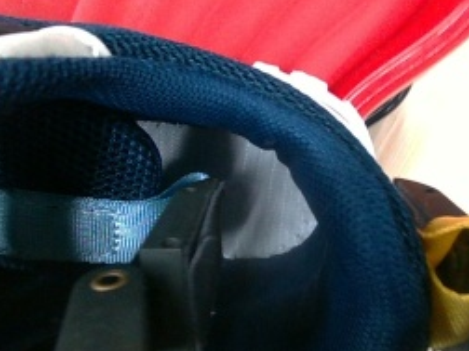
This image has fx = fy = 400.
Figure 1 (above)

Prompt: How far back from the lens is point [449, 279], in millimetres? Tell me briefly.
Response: Estimated at 71mm.

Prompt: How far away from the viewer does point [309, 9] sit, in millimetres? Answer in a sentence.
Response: It's 164mm away.

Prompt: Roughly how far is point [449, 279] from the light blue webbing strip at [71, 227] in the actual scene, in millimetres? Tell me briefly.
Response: About 88mm.

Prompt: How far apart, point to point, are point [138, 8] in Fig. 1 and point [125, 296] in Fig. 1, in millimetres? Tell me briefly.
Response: Best guess: 120mm.

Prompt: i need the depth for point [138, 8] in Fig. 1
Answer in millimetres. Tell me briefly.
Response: 152mm from the camera.

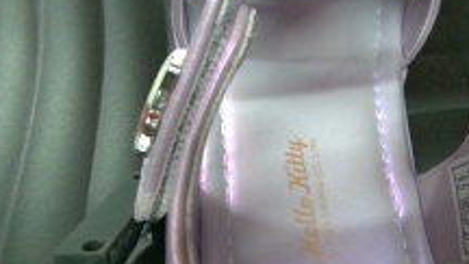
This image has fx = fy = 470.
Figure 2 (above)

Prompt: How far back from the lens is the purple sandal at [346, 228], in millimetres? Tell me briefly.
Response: Around 87mm.

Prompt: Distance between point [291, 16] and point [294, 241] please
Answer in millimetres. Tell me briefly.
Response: approx 51mm

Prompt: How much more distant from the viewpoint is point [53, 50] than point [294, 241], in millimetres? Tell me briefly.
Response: 64mm, approximately.

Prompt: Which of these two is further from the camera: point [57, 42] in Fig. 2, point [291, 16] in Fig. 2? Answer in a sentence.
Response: The more distant is point [57, 42] in Fig. 2.

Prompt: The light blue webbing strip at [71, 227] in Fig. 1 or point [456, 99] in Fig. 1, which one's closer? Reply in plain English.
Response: Going with the light blue webbing strip at [71, 227] in Fig. 1.

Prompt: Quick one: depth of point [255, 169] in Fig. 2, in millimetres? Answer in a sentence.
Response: It's about 93mm away.

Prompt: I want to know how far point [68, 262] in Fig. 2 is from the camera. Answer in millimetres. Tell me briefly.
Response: 69mm from the camera.

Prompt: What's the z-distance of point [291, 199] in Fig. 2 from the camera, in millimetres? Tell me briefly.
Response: 90mm.

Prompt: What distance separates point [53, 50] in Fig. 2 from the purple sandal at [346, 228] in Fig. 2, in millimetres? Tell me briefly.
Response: 106mm or so.

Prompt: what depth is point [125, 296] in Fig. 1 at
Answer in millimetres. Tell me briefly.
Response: 66mm, roughly.

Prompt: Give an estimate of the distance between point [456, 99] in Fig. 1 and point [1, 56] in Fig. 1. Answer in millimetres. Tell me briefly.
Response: 461mm or so.

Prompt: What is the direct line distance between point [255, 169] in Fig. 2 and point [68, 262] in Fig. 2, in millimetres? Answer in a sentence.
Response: The distance is about 39mm.

